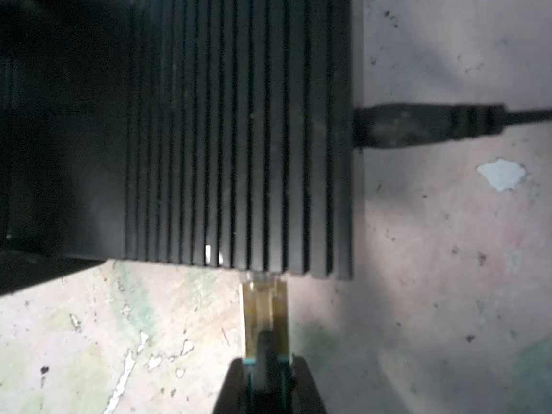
far object the surface at (347, 313) vs the plug at (263, 312): surface at (347, 313)
farthest of the surface at (308, 237) and the surface at (322, 339): surface at (322, 339)
the surface at (364, 277) z-depth (millimeters): 113
deeper of the surface at (538, 81) and the surface at (153, 259): surface at (538, 81)
depth to the surface at (443, 310) (millimeters): 107
Distance (the plug at (263, 312), the surface at (538, 81)) (millimeters): 106
